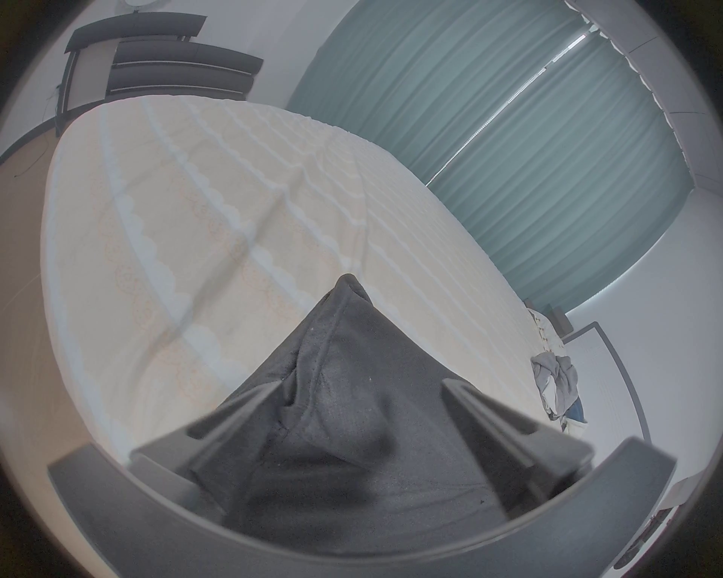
[request] Distance of the point at 383,274 from the lens?
[reply] about 244 millimeters
[request] So how far away from us is the point at 461,120 in this picture?
[reply] about 1033 millimeters
[request] Report the depth value at the point at 284,312.
[reply] about 138 millimeters
[request] Checking: how far is the point at 371,239 from my camera right now?
[reply] about 274 millimeters
